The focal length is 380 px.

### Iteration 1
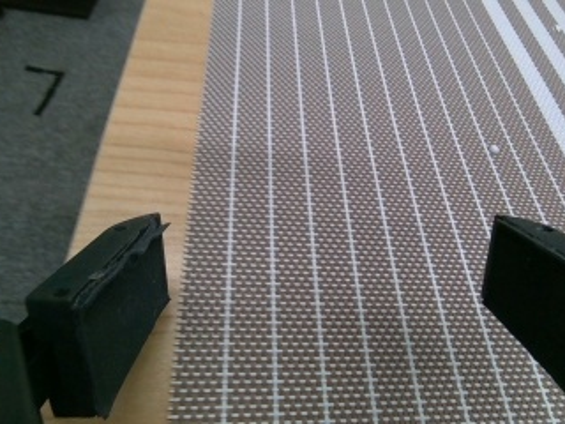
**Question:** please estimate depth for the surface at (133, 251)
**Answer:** 2.9 inches.

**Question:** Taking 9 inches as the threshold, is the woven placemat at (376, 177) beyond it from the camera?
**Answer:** No.

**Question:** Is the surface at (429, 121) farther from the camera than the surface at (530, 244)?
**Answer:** Yes.


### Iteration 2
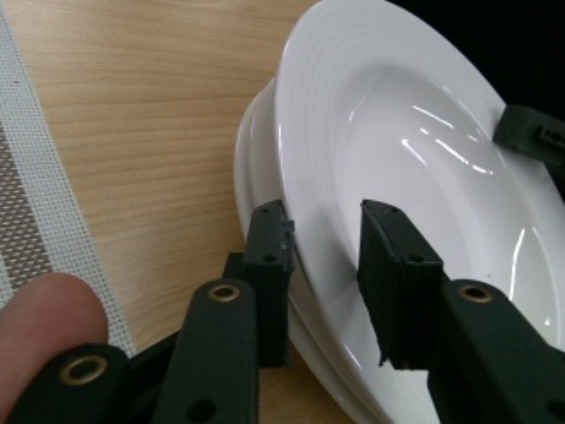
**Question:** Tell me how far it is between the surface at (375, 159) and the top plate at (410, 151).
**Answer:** 1.2 inches.

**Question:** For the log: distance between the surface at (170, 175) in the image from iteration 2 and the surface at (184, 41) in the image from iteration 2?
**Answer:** 4.1 inches.

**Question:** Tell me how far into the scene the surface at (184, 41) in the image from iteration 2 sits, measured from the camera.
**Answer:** 8.8 inches.

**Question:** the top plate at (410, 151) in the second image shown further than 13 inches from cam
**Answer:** No.

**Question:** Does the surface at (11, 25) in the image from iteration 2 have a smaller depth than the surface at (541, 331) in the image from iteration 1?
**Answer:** No.

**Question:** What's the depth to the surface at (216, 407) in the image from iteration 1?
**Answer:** 3.6 inches.

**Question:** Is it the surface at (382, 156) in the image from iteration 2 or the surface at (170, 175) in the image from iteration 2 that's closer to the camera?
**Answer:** The surface at (170, 175) in the image from iteration 2.

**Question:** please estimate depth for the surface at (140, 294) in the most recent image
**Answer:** 5.2 inches.

